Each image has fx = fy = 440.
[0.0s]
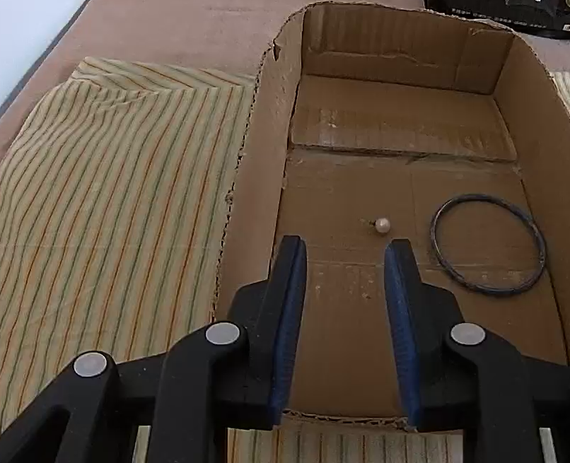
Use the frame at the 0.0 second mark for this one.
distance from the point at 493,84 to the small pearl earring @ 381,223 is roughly 16.1 cm
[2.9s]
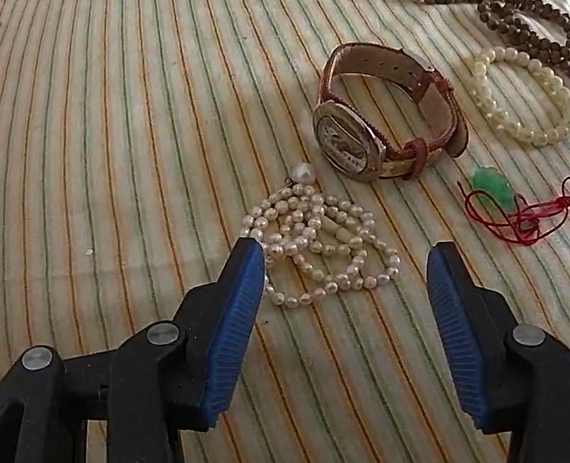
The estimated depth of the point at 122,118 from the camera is 16.9 cm.
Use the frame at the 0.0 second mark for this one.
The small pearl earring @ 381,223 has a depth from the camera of 23.5 cm.
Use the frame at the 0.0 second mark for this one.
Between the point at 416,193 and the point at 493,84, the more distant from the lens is the point at 493,84.
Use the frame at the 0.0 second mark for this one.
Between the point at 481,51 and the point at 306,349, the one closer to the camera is the point at 306,349.
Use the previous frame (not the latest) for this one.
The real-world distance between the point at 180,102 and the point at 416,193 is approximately 17.8 cm.
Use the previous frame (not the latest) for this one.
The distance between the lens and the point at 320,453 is 17.6 cm.
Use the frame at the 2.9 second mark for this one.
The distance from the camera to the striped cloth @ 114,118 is 16.9 cm.
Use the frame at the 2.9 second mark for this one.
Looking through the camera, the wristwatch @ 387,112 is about 17.5 cm away.
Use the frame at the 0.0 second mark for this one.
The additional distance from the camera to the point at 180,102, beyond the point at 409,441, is 12.5 cm.
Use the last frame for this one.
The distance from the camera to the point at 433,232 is 15.1 cm.
